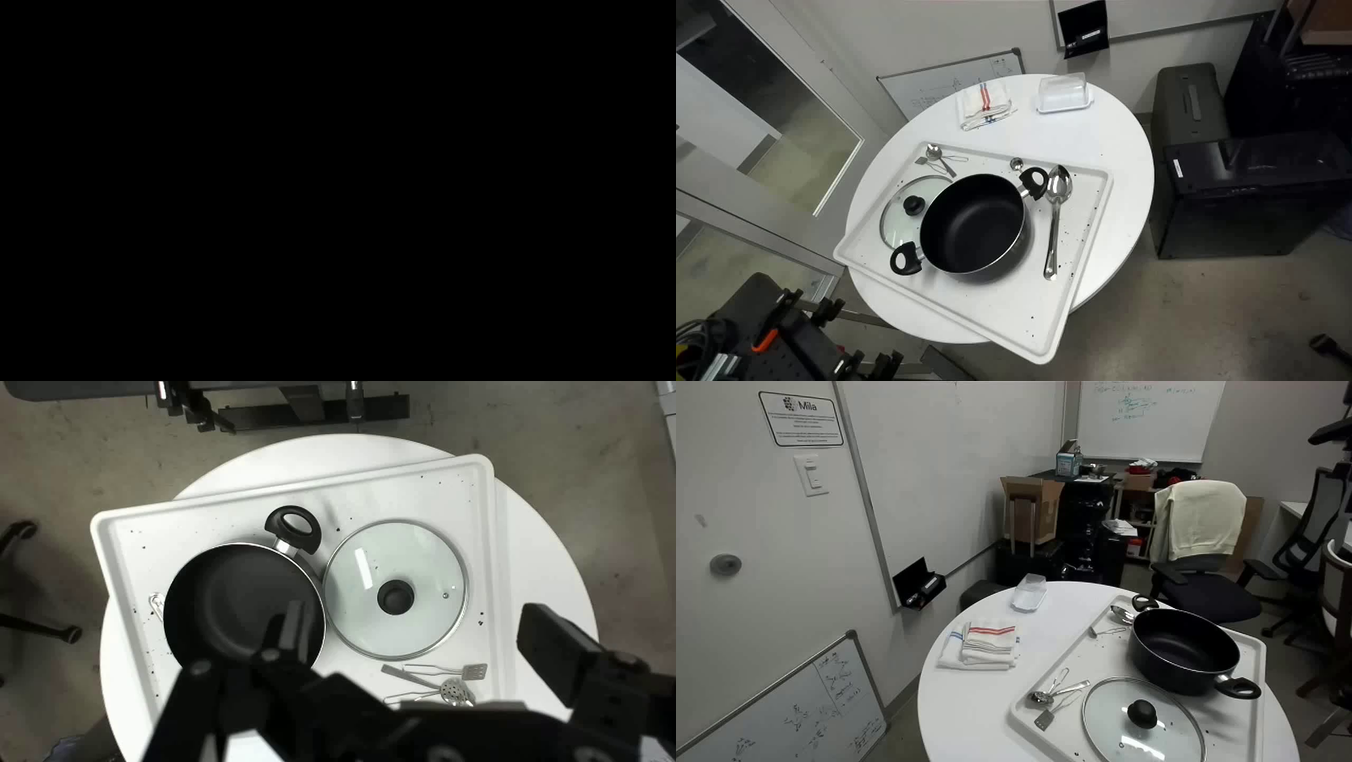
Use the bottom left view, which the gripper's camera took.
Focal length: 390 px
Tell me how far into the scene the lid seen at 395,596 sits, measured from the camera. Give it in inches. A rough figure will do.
25 in.
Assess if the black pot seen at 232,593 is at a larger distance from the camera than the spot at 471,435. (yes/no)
No.
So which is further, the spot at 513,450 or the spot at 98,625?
The spot at 98,625.
